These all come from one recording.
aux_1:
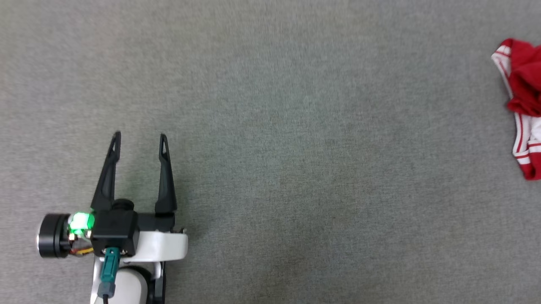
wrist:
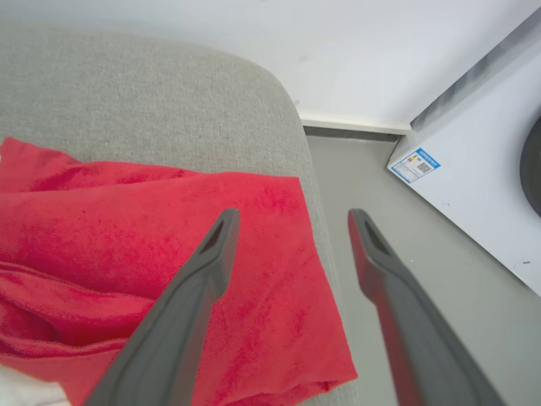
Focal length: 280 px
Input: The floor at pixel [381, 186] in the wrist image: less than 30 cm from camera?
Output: nope
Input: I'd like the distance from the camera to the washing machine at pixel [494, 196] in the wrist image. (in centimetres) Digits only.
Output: 69
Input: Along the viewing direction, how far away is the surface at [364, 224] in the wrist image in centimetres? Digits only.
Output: 9
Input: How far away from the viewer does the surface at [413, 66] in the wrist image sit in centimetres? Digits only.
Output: 55
